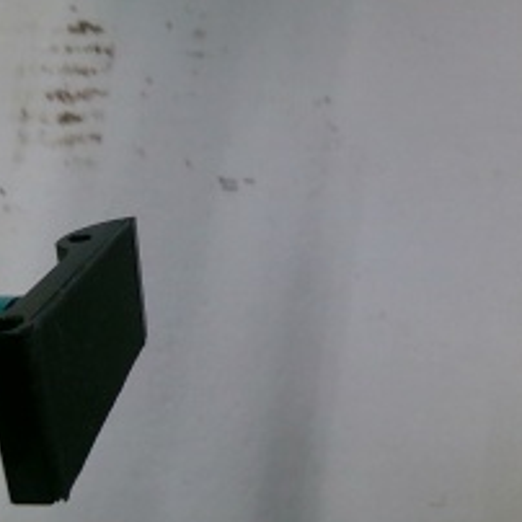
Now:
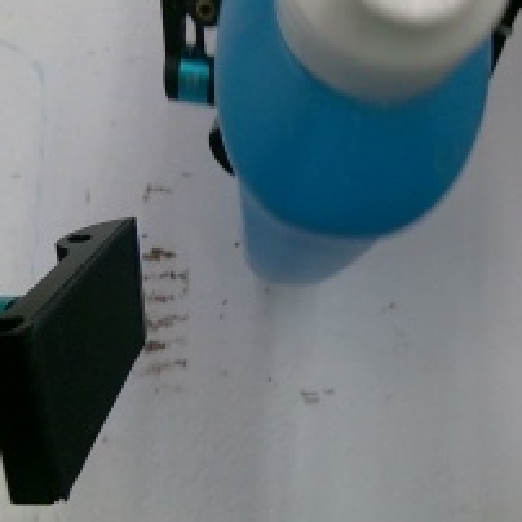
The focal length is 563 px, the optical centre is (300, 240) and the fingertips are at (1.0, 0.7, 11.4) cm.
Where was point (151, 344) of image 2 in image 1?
[68, 118]
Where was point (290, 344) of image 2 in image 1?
[214, 130]
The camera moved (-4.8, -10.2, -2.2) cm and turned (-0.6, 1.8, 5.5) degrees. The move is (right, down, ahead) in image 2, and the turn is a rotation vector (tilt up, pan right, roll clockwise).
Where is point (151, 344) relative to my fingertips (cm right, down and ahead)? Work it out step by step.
In image 1: (68, 118)
Lens distortion: small
Corrected for the turn = (68, 118) rotated by (0.6, -1.8, -5.5) degrees = (35, 134)
Parallax in y = 134 - 344 = -210 px
Pixels from centre = 134 - 240 = -106 px
Depth = (focal length * move down - pixels from centre * move ahead) / parallax = (563 * (-10.2) - (-106) * (-2.2)) / (-210) = (-5742.6 - 233.2) / (-210) = -5975.8 / (-210) = 28.5 cm
Right of the camera = (x - centre x) * depth / focal length = (151 - 300) * 28.5 / 563 = -7.5 cm
Down from the camera = (y - centre y) * depth / focal length = (344 - 240) * 28.5 / 563 = 5.3 cm
Offset = (right, down, depth) - fingertips = (-7.5, 5.3, 28.5) - (1.0, 0.7, 11.4) = (-8.5, 4.6, 17.1) cm
Would the fingertips close on that exact spot? no
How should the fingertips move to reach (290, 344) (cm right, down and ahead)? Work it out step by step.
In image 1: (214, 130)
Lens distortion: small
Corrected for the turn = (214, 130) rotated by (0.6, -1.8, -5.5) degrees = (185, 133)
Parallax in y = 133 - 344 = -211 px
Pixels from centre = 133 - 240 = -107 px
Depth = (focal length * move down - pixels from centre * move ahead) / parallax = (563 * (-10.2) - (-107) * (-2.2)) / (-211) = (-5742.6 - 235.4) / (-211) = -5978 / (-211) = 28.3 cm
Right of the camera = (x - centre x) * depth / focal length = (290 - 300) * 28.3 / 563 = -0.5 cm
Down from the camera = (y - centre y) * depth / focal length = (344 - 240) * 28.3 / 563 = 5.2 cm
Offset = (right, down, depth) - fingertips = (-0.5, 5.2, 28.3) - (1.0, 0.7, 11.4) = (-1.5, 4.5, 16.9) cm
Would the fingertips close on that exact spot? no
